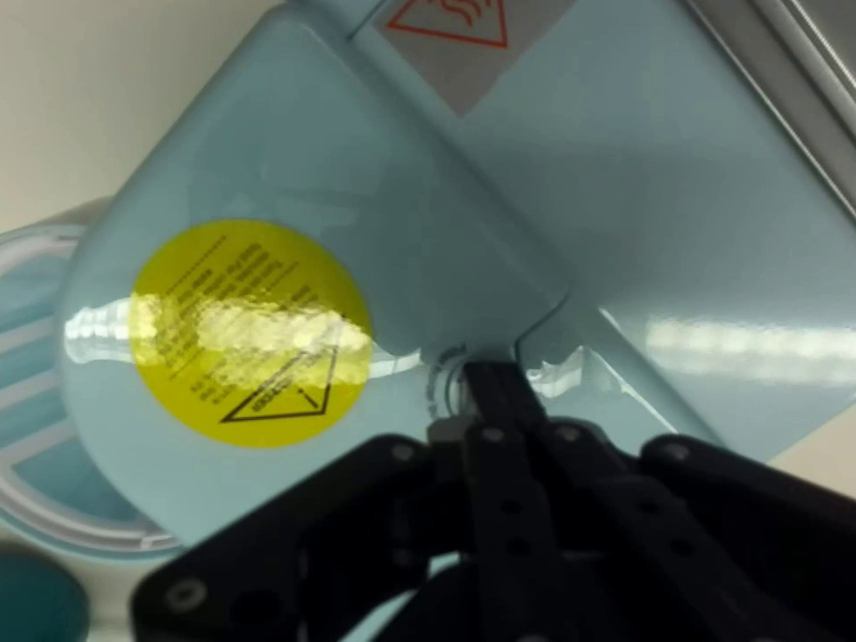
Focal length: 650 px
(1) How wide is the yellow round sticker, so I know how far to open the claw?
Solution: 6.5 centimeters.
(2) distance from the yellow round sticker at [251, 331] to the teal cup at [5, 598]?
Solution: 38.8 centimeters.
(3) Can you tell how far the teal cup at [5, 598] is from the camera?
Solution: 43.9 centimeters.
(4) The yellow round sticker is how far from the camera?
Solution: 17.2 centimeters.
